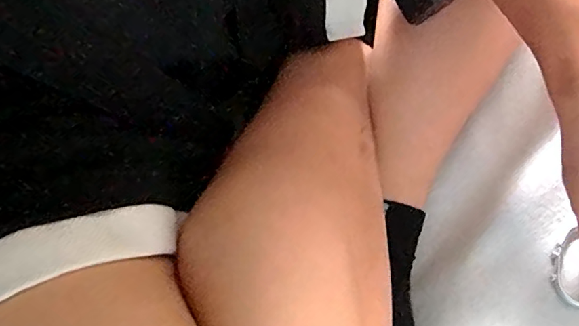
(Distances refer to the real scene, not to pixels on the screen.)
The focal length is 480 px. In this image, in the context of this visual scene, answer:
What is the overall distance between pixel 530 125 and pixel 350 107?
0.143 m

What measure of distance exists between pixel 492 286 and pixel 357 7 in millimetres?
210

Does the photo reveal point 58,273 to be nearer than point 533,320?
Yes

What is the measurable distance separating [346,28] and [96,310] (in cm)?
22.8

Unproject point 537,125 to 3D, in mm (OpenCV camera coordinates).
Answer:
(187, -30, 335)

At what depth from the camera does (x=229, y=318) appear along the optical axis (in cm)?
18.7

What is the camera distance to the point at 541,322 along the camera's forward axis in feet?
0.976

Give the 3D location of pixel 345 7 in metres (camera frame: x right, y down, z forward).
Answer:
(0.038, -0.099, 0.317)

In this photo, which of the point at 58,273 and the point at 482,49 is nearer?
the point at 58,273

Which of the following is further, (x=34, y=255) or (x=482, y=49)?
(x=482, y=49)

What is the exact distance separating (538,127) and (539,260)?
0.330 feet

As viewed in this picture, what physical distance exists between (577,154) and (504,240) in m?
0.097

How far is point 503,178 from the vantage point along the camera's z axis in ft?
1.119

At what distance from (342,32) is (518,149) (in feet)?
0.516

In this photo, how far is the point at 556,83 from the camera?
0.239 m

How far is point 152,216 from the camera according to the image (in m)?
0.232

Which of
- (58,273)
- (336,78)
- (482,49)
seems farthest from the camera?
(336,78)

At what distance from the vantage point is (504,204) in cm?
33.3

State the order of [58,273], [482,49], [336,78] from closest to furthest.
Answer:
[58,273], [482,49], [336,78]

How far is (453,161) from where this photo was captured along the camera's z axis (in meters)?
0.367

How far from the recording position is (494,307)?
0.302 m

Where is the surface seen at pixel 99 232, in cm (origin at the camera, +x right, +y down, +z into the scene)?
(-7.2, 2.8, 21.0)

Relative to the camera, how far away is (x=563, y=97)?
9.36 inches
